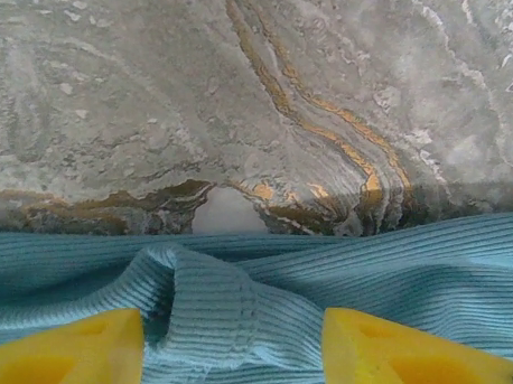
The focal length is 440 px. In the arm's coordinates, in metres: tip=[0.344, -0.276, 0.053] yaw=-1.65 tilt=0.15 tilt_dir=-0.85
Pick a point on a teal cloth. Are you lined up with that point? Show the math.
Teal cloth: at (232, 306)
Spot straight below the gripper: (227, 304)
Offset right in the picture: about 0.001 m
Offset up in the picture: about -0.001 m
Picture right, in the arm's axes = (cos(yaw), sin(yaw)) = (cos(-1.65), sin(-1.65)) = (-0.079, -0.997)
Picture up, in the arm's axes = (-sin(yaw), cos(yaw)) = (0.997, -0.079)
Move = offset right * picture right + offset up * picture up = 0.001 * (-0.079, -0.997) + (-0.001) * (0.997, -0.079) = (-0.001, -0.001) m
Goal = tip + move = (0.344, -0.276) + (-0.001, -0.001) = (0.343, -0.277) m
Distance to move = sqrt((-0.001)^2 + (-0.001)^2) = 0.001 m
Lined up (within 0.02 m)? 0.001 < 0.02, so yes
